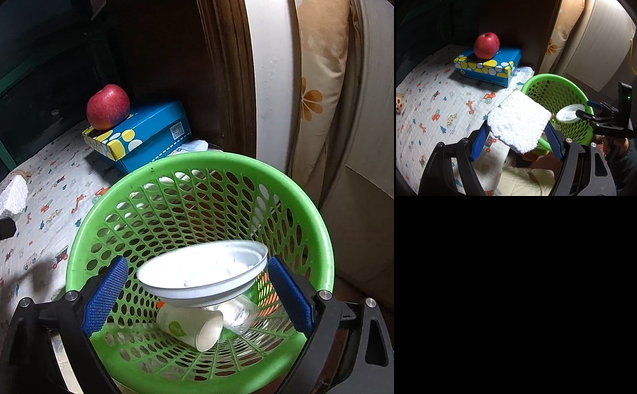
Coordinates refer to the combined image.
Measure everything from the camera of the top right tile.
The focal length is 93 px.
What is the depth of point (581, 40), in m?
0.370
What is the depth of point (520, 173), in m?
0.300
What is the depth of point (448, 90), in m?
0.284
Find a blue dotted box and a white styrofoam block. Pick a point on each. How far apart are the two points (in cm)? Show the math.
Blue dotted box: at (489, 66), depth ≈ 25.0 cm
White styrofoam block: at (518, 120), depth ≈ 9.9 cm
Offset in the image plane ≈ 14.0 cm
Depth offset = 25.0 - 9.9 = 15.1 cm
Distance = sqrt(offset in the image plane^2 + depth offset^2) = sqrt(14.0^2 + 15.1^2) = 20.6 cm
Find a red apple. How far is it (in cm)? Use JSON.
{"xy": [486, 45], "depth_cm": 22.1}
